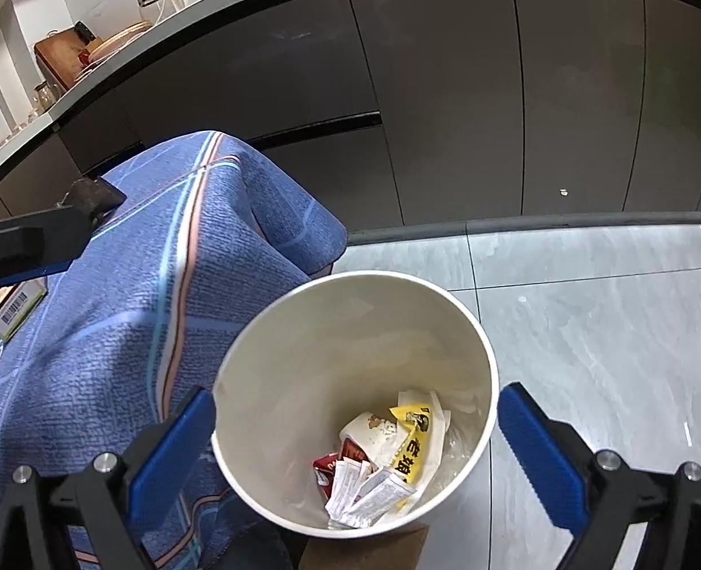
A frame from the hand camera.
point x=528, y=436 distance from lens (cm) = 8.4
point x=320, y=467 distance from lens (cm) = 34.3
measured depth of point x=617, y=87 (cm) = 53.1
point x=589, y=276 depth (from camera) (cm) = 74.3
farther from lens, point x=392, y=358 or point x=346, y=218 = point x=346, y=218
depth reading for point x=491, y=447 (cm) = 56.2
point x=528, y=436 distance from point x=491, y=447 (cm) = 58.2
